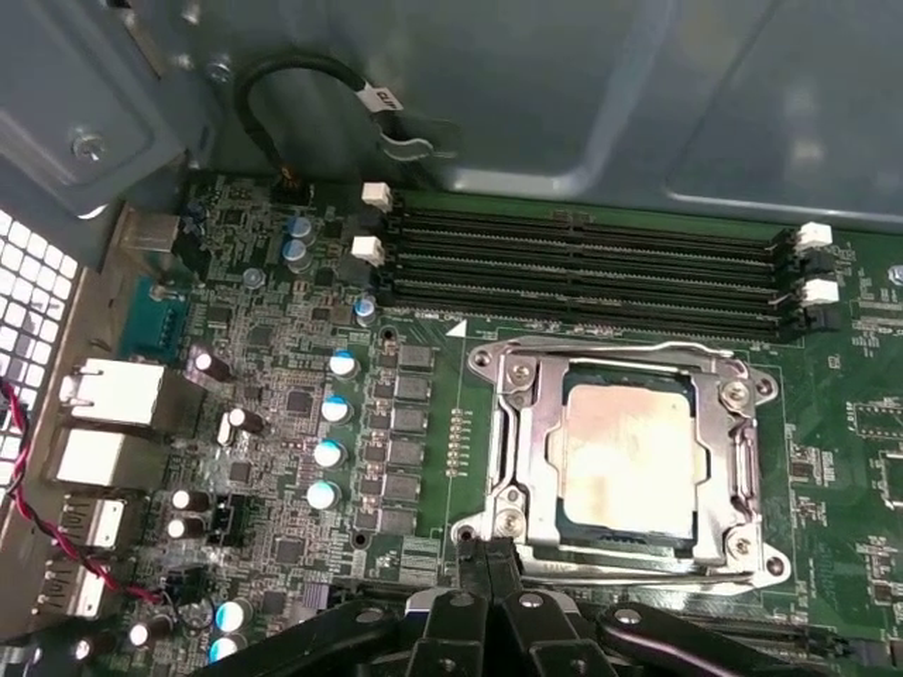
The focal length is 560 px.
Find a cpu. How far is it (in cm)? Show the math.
Pixel: (628, 457)
Endpoints: (548, 449), (694, 466)
Size in the image = √((694 - 548)² + (466 - 449)²) = 147 px
Actual size ≈ 4.4 cm
Depth = focal length · actual size / size in the image = 560 · 4.4 / 147 = 16.8 cm
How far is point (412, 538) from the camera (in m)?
0.17
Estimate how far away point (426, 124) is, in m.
0.18
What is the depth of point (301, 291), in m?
0.19
